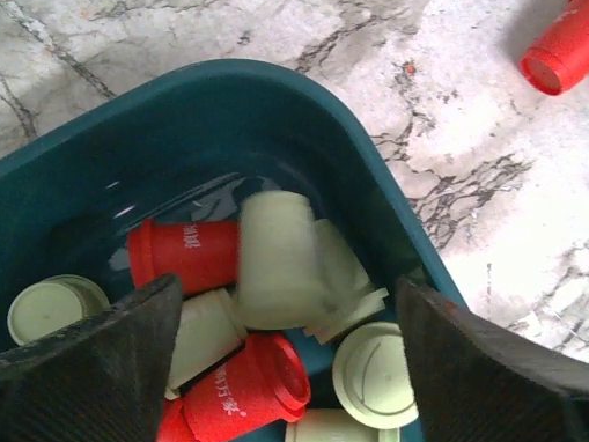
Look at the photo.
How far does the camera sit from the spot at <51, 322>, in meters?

Roughly 0.157 m from the viewpoint.

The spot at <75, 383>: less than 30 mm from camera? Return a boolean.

False

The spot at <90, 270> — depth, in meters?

About 0.201 m from the camera.

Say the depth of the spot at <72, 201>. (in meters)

0.179 m, roughly.

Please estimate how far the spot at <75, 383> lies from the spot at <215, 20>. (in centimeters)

About 18.4 cm apart.

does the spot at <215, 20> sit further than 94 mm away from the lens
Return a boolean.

True

